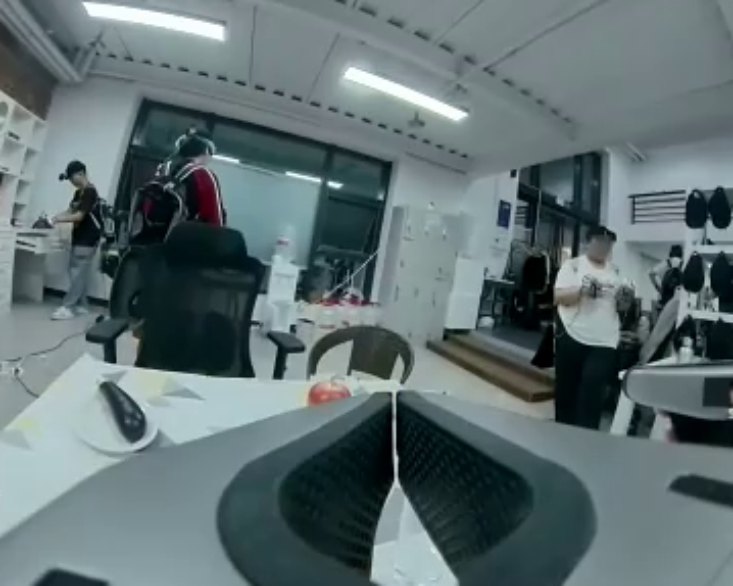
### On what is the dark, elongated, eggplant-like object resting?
It is resting on a white plate on a table.

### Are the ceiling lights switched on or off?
The ceiling lights are switched on.

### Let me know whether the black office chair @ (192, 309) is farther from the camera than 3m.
No

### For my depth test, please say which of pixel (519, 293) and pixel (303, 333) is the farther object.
pixel (519, 293)

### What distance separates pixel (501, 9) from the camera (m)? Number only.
1.47

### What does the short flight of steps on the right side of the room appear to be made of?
Brown wood

